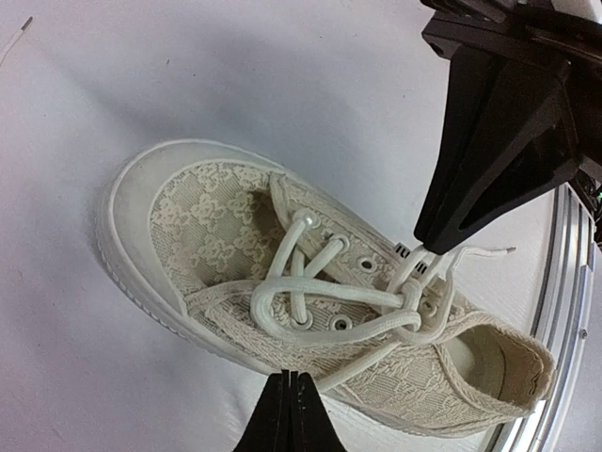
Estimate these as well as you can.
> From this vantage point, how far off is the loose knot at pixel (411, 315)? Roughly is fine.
4 in
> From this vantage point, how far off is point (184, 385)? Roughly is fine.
6 in
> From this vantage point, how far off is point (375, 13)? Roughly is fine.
12 in
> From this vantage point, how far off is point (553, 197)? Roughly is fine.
12 in
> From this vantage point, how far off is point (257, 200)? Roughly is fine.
6 in
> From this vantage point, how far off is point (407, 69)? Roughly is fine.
11 in
